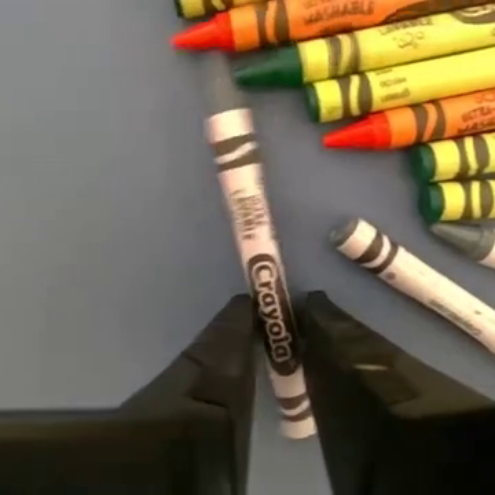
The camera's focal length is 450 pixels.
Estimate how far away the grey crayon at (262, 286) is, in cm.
10.5
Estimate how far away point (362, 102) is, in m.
0.095
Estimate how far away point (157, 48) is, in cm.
9.9
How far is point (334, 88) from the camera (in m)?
0.094
